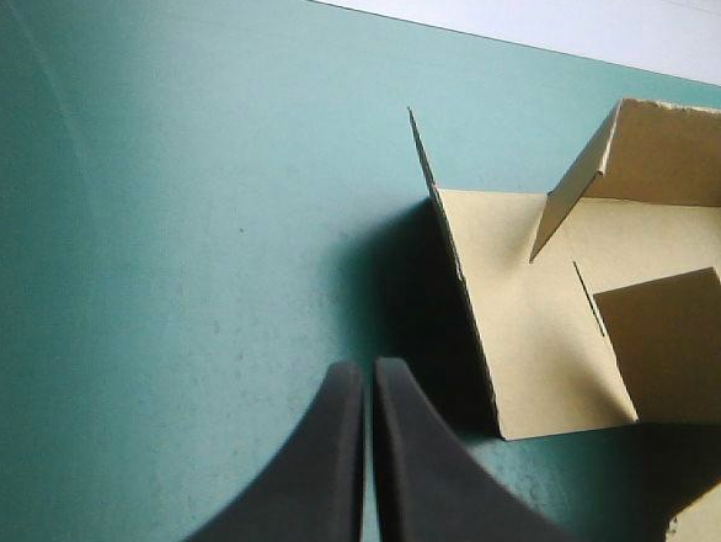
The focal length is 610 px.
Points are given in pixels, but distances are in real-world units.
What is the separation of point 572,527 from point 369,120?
0.306m

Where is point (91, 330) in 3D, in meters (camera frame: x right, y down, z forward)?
(-0.140, 0.031, 0.320)

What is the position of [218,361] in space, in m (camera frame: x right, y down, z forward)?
(-0.077, 0.049, 0.334)

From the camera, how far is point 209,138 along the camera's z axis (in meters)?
0.406

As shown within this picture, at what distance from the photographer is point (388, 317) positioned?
0.384 meters

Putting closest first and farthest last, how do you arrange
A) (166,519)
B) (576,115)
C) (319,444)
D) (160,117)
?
1. (319,444)
2. (166,519)
3. (160,117)
4. (576,115)

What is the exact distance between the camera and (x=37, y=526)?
26.9cm

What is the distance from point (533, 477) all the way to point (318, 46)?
0.352 metres

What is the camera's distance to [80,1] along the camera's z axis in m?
0.424

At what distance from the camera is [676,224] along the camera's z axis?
1.549 ft

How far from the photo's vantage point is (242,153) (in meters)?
0.409

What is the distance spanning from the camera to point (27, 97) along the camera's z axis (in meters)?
0.376

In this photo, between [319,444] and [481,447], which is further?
[481,447]

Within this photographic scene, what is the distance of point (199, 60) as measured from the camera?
0.435 metres

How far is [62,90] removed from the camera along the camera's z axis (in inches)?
15.23

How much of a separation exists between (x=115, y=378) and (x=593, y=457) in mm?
286

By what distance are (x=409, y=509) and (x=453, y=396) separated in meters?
0.309

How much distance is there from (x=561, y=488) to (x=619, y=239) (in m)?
0.186

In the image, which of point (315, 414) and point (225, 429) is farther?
point (225, 429)

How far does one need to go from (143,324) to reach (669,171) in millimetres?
370

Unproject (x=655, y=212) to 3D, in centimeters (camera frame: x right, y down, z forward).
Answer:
(22.8, -4.6, 47.2)

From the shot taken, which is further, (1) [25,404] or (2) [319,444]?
(1) [25,404]

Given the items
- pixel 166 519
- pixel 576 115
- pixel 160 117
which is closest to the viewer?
pixel 166 519
